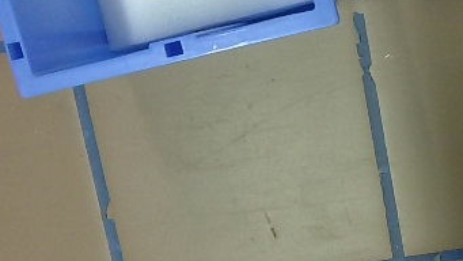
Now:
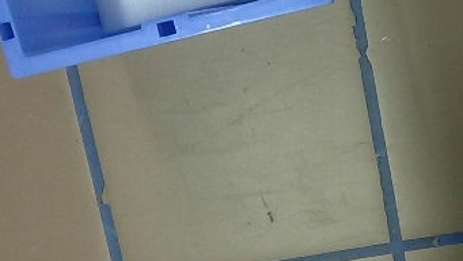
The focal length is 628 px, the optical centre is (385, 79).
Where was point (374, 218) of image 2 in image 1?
[376, 233]
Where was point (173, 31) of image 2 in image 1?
[180, 52]
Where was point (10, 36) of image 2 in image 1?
[19, 55]
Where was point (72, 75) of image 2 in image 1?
[78, 92]
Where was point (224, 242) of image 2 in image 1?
[228, 258]
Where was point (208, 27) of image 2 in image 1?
[215, 48]
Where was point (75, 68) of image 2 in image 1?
[82, 87]
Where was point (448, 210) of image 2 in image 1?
[451, 226]
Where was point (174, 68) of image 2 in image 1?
[179, 85]
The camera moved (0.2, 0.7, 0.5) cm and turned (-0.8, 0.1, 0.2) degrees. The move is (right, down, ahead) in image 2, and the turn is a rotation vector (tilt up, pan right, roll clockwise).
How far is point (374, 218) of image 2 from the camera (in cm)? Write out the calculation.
Match in image 1: (376, 233)
Lens distortion: small
Corrected for the turn = (376, 233) rotated by (0.8, -0.1, -0.2) degrees = (375, 224)
Disparity in y = 224 − 218 = 6 px, too small to triangulate
Depth ≈ 54.0 cm
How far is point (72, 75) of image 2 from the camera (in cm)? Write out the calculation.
Match in image 1: (78, 92)
Lens distortion: small
Corrected for the turn = (78, 92) rotated by (0.8, -0.1, -0.2) degrees = (77, 84)
Disparity in y = 84 − 75 = 9 px, too small to triangulate
Depth ≈ 52.7 cm
